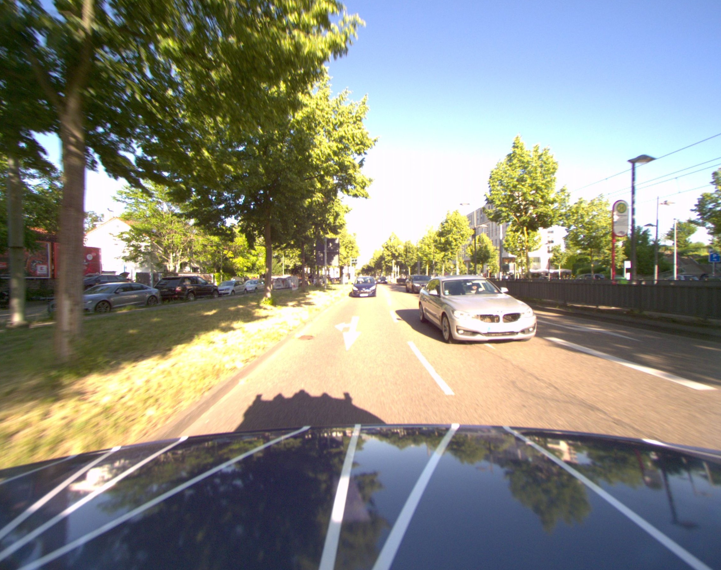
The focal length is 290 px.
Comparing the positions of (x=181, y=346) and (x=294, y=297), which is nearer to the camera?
(x=181, y=346)

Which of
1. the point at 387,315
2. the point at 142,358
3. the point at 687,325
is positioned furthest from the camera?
the point at 387,315

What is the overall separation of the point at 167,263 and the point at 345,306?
31835 millimetres

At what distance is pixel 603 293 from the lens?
931cm

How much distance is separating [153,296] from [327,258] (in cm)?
1589

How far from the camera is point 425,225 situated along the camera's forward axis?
33.3 meters

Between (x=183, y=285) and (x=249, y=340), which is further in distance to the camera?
(x=183, y=285)

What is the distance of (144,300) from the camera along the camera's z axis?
14753mm

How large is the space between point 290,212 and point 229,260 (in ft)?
137

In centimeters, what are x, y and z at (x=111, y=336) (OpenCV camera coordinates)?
(-617, 126, 709)

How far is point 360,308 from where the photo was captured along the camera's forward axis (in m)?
14.9

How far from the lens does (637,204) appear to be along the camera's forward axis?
837 cm

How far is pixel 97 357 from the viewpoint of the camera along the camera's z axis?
12.8 ft

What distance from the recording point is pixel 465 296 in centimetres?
843

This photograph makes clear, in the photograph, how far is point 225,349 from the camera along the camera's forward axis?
616 cm

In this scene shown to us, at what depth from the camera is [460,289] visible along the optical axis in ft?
30.1

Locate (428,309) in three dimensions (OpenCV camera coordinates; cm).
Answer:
(192, 69, 833)

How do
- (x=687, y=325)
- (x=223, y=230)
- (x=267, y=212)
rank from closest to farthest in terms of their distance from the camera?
(x=687, y=325), (x=267, y=212), (x=223, y=230)

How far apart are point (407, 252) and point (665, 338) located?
121ft

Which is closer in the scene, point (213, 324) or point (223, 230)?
point (213, 324)

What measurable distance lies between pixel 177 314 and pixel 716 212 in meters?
26.2

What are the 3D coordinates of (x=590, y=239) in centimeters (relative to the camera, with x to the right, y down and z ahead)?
(1839, -367, 2328)

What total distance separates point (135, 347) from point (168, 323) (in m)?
3.09
